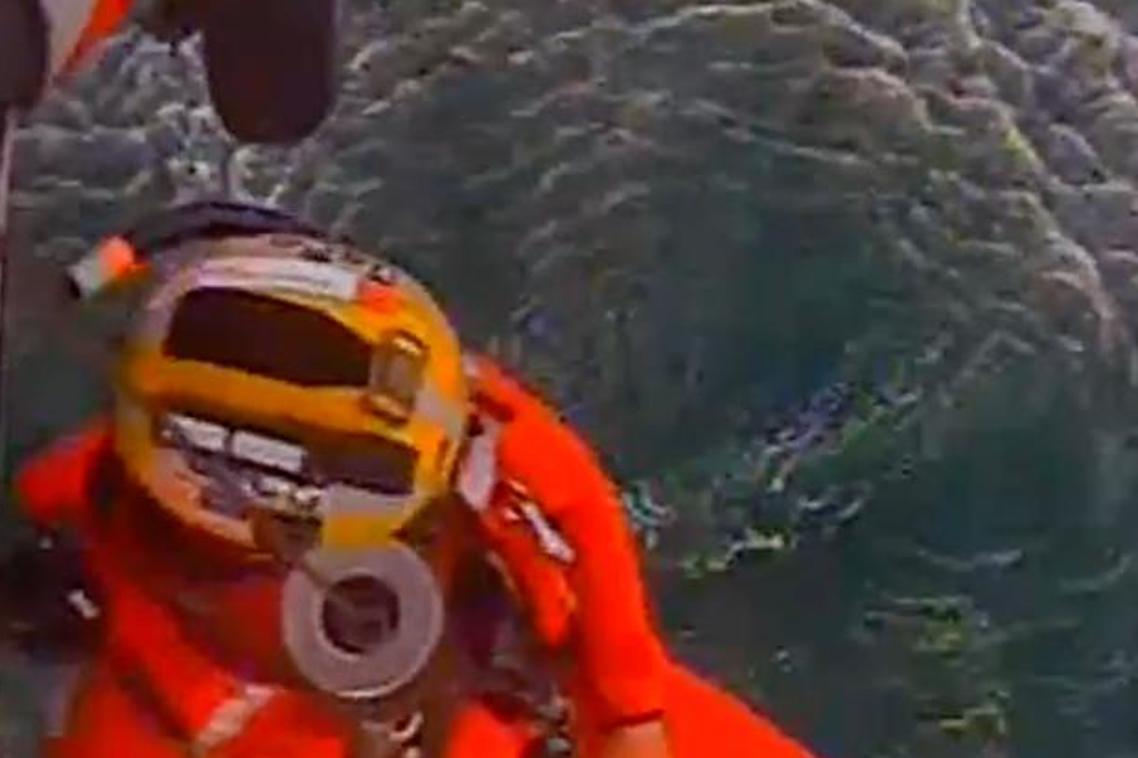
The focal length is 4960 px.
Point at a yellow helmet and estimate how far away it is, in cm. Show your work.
Position in the image: (291, 392)
Endpoints: (122, 363), (464, 427)
Apparent size = √((464 - 122)² + (427 - 363)²) = 348 px
Real size ≈ 23.5 cm
Depth = focal length · real size / apparent size = 4960 · 23.5 / 348 = 334.9 cm
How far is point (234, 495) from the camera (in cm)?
335.4
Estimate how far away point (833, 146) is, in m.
4.074
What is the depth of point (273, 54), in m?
2.962
